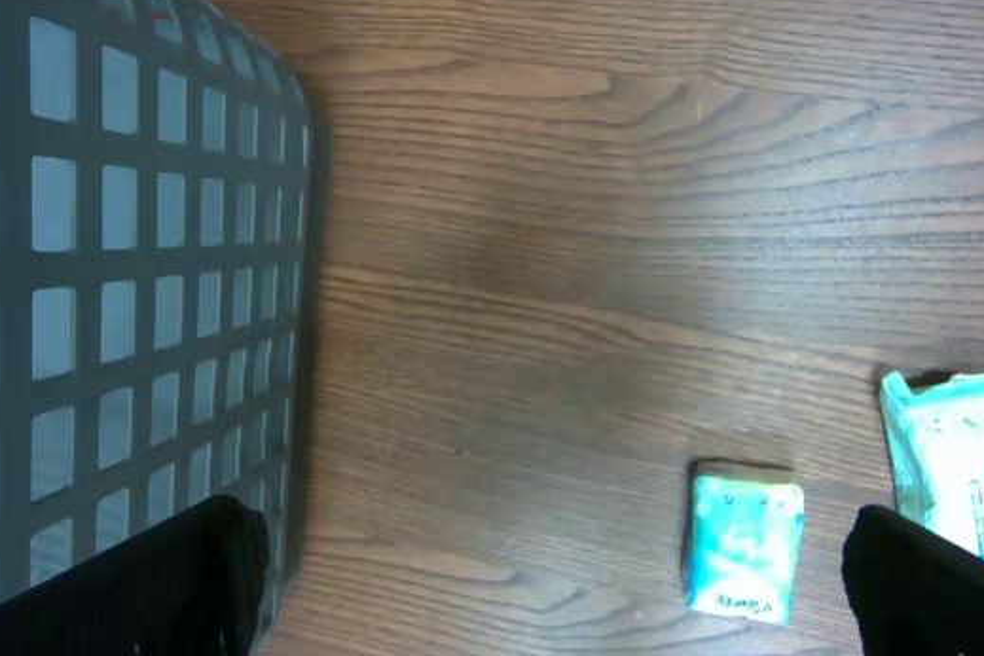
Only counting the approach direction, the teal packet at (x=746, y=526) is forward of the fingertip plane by 15.8cm.
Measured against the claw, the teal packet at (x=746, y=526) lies right.
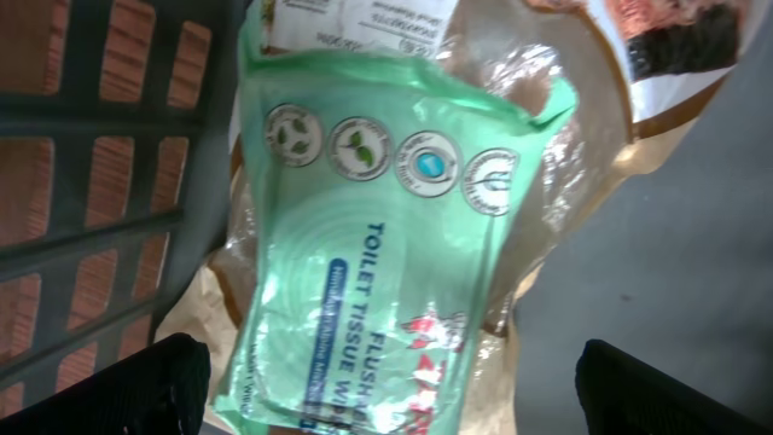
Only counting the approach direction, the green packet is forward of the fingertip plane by 1.2cm.
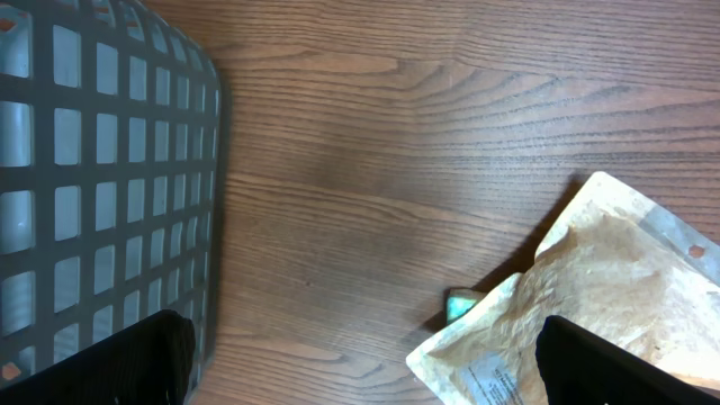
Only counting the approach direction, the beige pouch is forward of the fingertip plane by 12.3cm.
